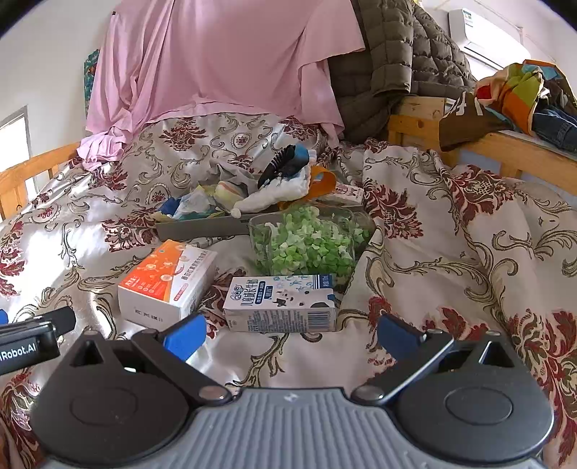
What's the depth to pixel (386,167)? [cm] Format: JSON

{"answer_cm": 54.3}

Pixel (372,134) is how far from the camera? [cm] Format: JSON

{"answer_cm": 80.3}

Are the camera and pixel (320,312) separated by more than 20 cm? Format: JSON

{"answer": true}

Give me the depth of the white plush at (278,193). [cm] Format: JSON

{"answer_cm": 36.6}

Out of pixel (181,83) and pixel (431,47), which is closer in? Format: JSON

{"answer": "pixel (431,47)"}

